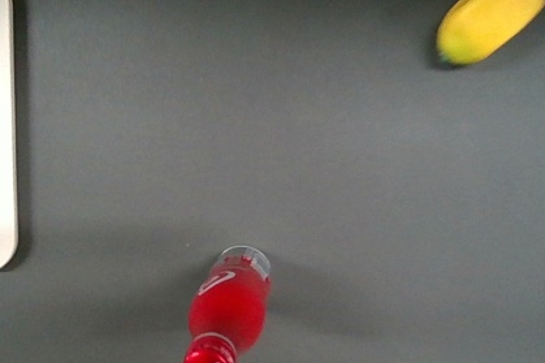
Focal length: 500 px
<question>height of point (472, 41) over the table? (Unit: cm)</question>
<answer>Approx. 4.0 centimetres</answer>
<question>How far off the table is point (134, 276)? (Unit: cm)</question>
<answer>Approx. 0.0 centimetres</answer>
